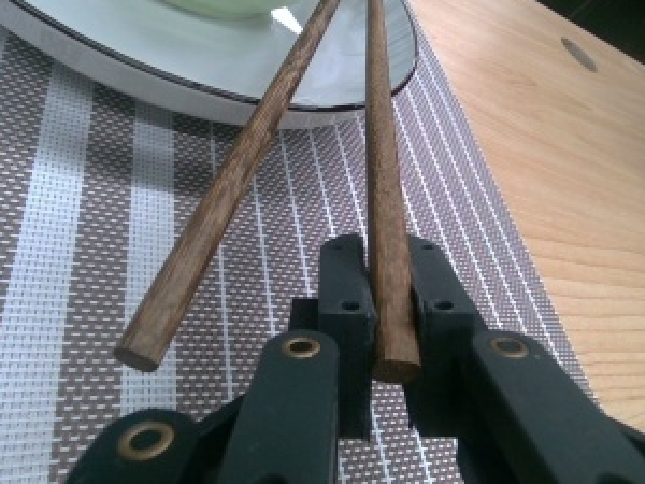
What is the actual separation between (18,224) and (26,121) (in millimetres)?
32

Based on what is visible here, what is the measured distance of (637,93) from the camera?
19.17 inches

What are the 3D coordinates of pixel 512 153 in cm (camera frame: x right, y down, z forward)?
(10.5, -4.8, 25.5)

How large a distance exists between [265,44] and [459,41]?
184 mm

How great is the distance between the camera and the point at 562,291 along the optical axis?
0.659 ft

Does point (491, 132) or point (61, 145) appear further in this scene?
point (491, 132)

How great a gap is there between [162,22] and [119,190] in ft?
0.226

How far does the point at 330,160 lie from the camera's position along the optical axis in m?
0.172

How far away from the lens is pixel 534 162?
263 mm

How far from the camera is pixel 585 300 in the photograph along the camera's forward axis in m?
0.207

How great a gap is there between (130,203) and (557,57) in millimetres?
422

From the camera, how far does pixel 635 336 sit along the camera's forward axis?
0.694 feet

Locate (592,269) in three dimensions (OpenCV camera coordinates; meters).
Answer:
(0.133, 0.014, 0.226)

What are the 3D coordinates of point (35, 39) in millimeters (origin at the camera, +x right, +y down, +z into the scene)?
(-66, -46, 107)

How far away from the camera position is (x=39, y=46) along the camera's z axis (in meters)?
0.110

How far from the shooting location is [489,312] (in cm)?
16.8

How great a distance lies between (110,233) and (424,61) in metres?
0.210

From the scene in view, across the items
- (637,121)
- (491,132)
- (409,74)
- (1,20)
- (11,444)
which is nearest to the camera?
(11,444)

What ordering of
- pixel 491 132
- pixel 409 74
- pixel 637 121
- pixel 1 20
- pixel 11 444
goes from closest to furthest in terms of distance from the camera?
pixel 11 444, pixel 1 20, pixel 409 74, pixel 491 132, pixel 637 121

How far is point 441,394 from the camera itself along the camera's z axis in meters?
0.076

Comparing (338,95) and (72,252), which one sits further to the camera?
(338,95)

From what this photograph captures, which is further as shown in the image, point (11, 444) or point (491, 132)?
point (491, 132)
